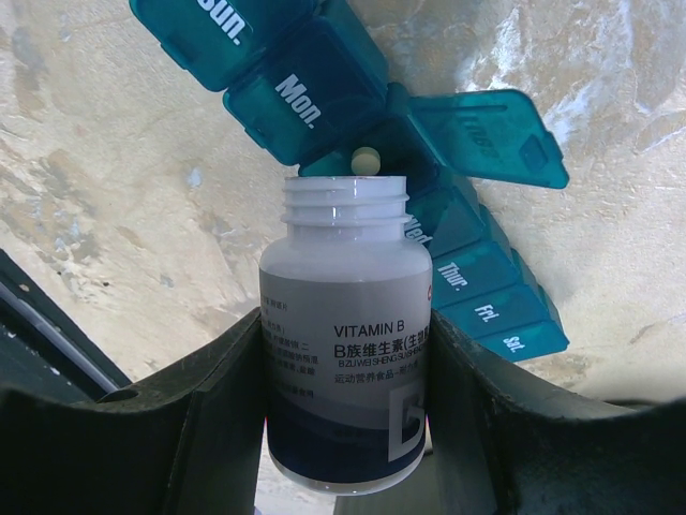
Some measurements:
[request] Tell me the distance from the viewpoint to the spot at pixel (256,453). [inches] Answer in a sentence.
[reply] The z-distance from the camera to the spot at pixel (256,453) is 4.6 inches.
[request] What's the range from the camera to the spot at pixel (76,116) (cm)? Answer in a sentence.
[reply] The distance from the camera to the spot at pixel (76,116) is 14.4 centimeters.
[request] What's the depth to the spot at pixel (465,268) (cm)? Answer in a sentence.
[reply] The camera sees the spot at pixel (465,268) at a depth of 15.3 centimeters.
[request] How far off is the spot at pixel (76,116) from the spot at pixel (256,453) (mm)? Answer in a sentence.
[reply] The distance of the spot at pixel (256,453) from the spot at pixel (76,116) is about 127 millimeters.
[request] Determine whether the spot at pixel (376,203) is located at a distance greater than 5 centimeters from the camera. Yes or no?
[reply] Yes
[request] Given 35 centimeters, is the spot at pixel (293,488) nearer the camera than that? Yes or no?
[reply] No
